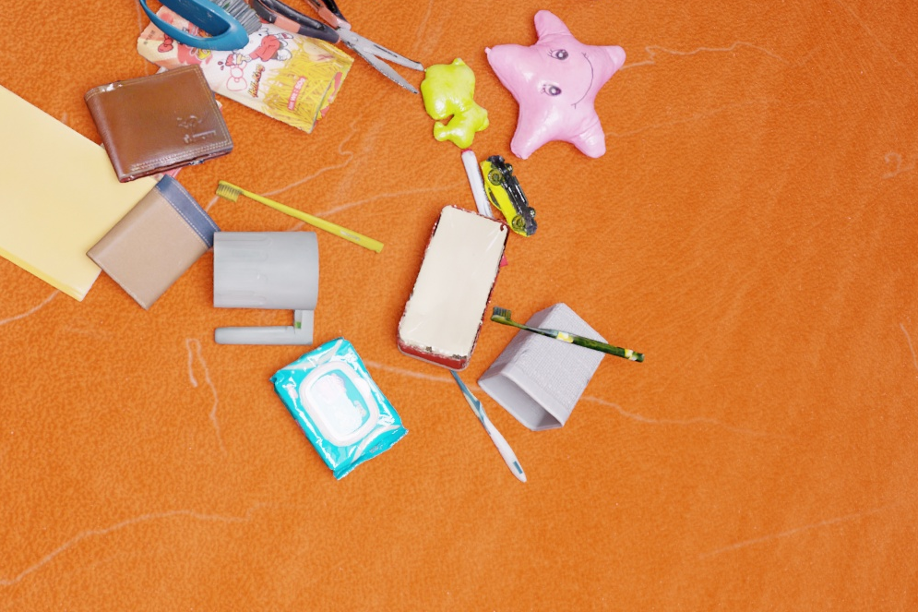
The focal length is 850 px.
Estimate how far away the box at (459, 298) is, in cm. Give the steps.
Edge pixels: (476, 213), (427, 361)
Actual span ≈ 17.1 cm
Apparent span = √((476 - 427)² + (361 - 213)²) = 156 px
Distance = focal length × actual span / apparent span = 850 × 17.1 / 156 = 93.2 cm
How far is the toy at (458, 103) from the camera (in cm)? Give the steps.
Edge pixels: (441, 64), (467, 148)
Actual span ≈ 10.4 cm
Apparent span = √((467 - 441)² + (148 - 64)²) = 88 px
Distance = focal length × actual span / apparent span = 850 × 10.4 / 88 = 100.5 cm
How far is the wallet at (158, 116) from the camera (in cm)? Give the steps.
Edge pixels: (100, 138), (219, 107)
Actual span ≈ 12.4 cm
Apparent span = √((219 - 100)² + (138 - 107)²) = 123 px
Distance = focal length × actual span / apparent span = 850 × 12.4 / 123 = 85.7 cm
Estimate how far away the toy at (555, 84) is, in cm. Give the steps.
Edge pixels: (539, 10), (539, 148)
Actual span ≈ 16.5 cm
Apparent span = 148 - 10 = 138 px
Distance = focal length × actual span / apparent span = 850 × 16.5 / 138 = 101.6 cm
